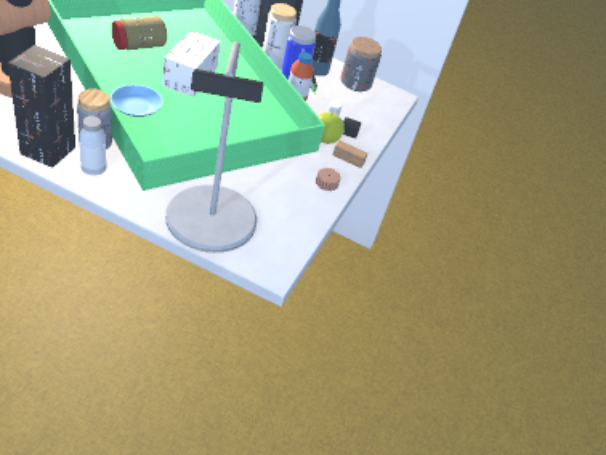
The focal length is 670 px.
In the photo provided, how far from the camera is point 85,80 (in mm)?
1478

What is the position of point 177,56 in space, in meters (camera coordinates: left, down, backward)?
(0.275, -0.377, -1.515)

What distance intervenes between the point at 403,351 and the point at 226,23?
3.667 feet

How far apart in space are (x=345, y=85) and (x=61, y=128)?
708mm

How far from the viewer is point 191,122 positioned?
149.1 centimetres

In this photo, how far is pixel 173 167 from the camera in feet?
4.34

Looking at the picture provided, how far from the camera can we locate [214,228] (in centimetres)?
127.2

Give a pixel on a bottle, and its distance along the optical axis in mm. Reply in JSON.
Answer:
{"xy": [92, 146], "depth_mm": 1280}

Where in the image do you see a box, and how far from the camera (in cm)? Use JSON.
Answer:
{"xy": [188, 60], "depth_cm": 151.5}

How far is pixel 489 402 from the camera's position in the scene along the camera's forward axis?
2042 mm

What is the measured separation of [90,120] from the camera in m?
1.27

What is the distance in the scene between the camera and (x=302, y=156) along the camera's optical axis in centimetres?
149.0

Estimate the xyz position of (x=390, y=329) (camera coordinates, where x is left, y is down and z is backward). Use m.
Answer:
(-0.286, 0.332, -2.169)

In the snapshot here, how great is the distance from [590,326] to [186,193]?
1.68 m

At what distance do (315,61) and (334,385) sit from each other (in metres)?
0.94

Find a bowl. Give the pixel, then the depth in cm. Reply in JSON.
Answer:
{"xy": [137, 100], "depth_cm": 150.0}

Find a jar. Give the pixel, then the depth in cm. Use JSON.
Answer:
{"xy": [278, 31], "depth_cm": 161.3}

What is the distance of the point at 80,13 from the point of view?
166.9 centimetres
